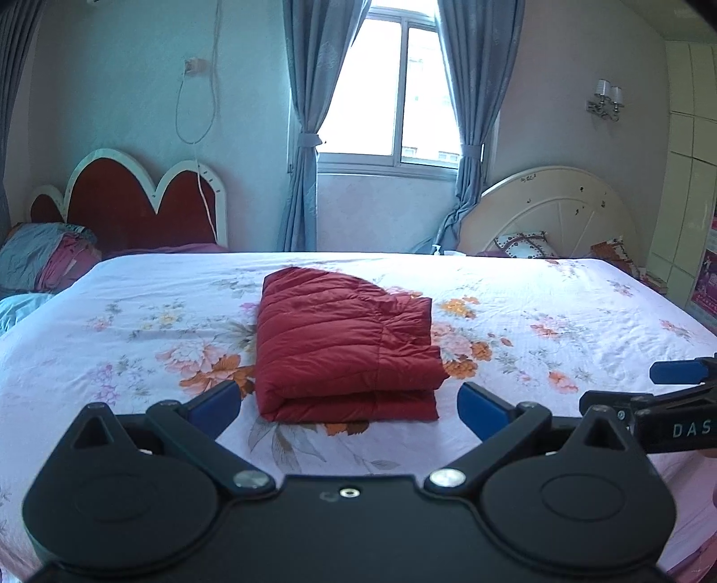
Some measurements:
Question: What's the range from the camera to the spot at pixel (317,43)?
Answer: That's 45.9 inches.

Question: what's the real distance the spot at pixel (478,193) to the spot at pixel (507,528)
Answer: 74.2 inches or so.

Question: Please tell me the depth of the spot at pixel (239,198) as seen from the camera.
Answer: It's about 62.4 inches away.

